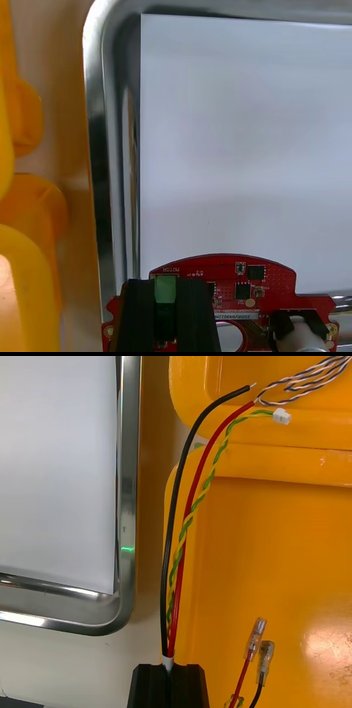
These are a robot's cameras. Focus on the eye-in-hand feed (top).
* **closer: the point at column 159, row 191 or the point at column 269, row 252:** the point at column 159, row 191
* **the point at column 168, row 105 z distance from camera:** 6.7 inches
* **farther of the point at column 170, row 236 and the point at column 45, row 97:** the point at column 170, row 236
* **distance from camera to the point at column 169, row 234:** 8.1 inches
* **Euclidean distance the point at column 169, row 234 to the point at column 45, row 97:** 4.8 inches
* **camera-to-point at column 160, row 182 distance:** 7.5 inches
